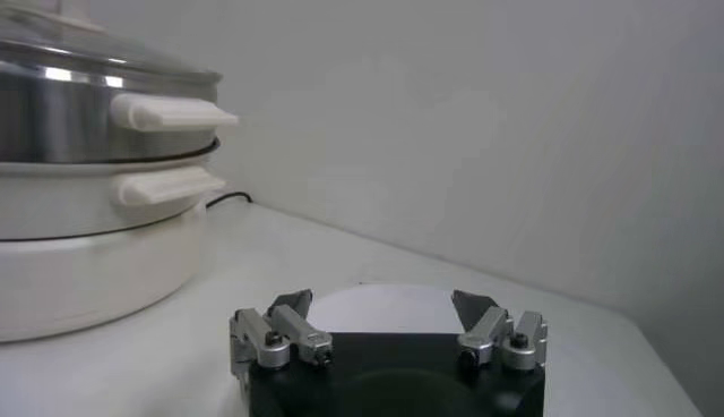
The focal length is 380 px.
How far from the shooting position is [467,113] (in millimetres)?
528

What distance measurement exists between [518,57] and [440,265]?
308mm

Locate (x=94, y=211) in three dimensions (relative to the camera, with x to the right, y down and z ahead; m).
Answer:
(-0.203, -0.001, 0.278)

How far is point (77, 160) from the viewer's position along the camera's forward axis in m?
0.257

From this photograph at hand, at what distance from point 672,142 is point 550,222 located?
16.9 centimetres

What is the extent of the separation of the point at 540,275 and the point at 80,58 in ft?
1.881

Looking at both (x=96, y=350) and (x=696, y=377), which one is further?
(x=696, y=377)

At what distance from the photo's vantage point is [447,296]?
1.440 feet

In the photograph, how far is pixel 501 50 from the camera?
19.48 inches

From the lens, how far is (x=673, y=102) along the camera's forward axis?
0.446m

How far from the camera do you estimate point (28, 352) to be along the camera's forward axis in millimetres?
282

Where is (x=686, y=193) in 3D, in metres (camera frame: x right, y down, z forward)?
(0.400, -0.025, 0.465)

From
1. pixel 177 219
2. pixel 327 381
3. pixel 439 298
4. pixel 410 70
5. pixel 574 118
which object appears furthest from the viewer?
pixel 410 70

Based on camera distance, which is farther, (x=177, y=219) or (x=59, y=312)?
(x=177, y=219)

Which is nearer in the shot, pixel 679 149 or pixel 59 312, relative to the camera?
pixel 59 312

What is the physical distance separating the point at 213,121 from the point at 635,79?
1.592ft

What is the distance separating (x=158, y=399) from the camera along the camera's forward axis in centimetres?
26.4

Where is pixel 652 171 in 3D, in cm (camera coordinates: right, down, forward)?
(36.2, -5.2, 47.1)

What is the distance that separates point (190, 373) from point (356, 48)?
0.476m

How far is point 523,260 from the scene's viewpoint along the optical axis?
55.4 cm

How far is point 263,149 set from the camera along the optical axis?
2.153 feet

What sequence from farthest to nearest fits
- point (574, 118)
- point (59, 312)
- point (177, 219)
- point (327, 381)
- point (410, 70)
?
point (410, 70) → point (574, 118) → point (177, 219) → point (59, 312) → point (327, 381)
